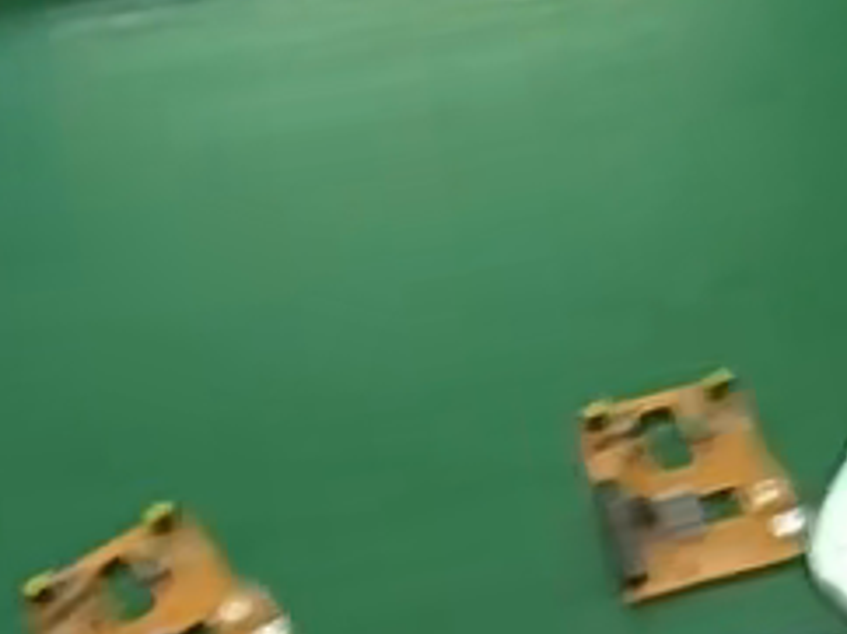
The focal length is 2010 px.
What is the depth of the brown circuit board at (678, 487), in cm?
48.3
